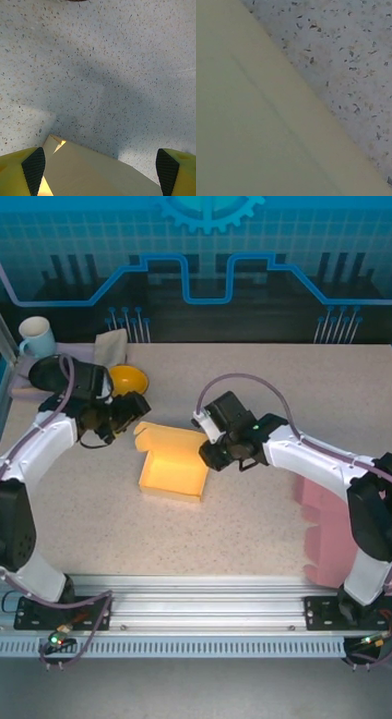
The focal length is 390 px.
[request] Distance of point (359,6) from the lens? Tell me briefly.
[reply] Around 21.3 centimetres.
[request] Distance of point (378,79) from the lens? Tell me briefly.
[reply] Around 20.2 centimetres.
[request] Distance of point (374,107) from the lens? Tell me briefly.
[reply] Around 19.9 centimetres.
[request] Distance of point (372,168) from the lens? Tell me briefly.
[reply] Around 18.8 centimetres.
